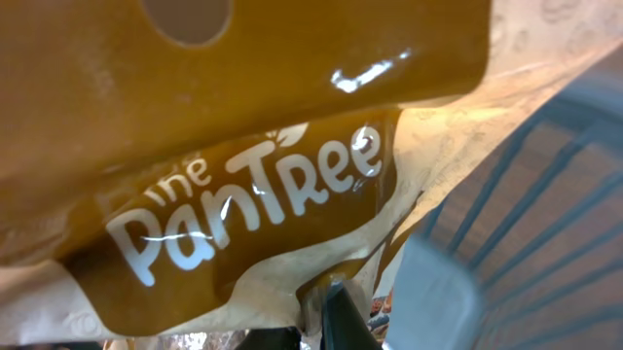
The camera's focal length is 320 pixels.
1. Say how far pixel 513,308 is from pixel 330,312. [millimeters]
359
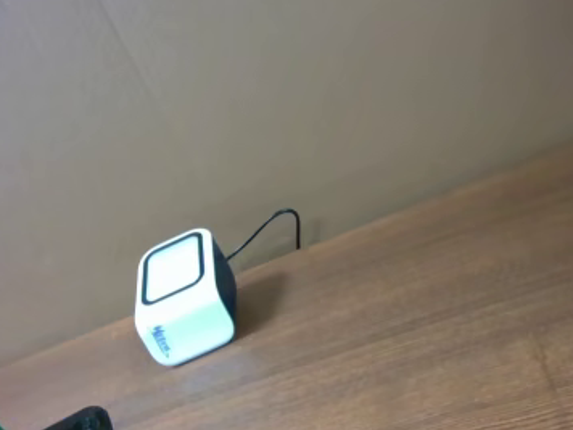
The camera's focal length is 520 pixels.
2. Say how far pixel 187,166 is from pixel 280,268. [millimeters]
164
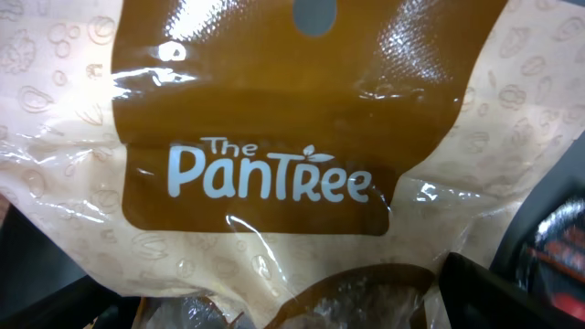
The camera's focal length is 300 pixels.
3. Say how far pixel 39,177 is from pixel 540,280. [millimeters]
143
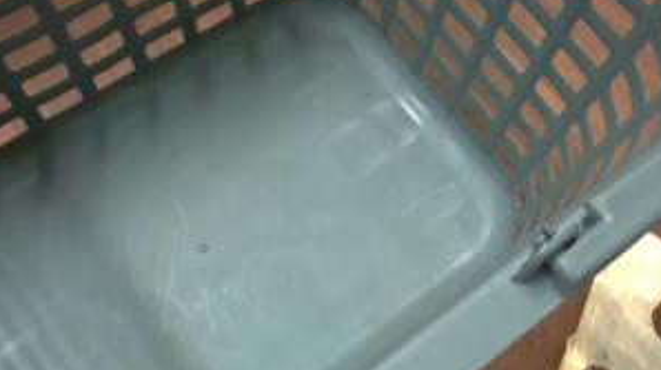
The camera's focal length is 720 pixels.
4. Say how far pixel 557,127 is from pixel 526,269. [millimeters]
227
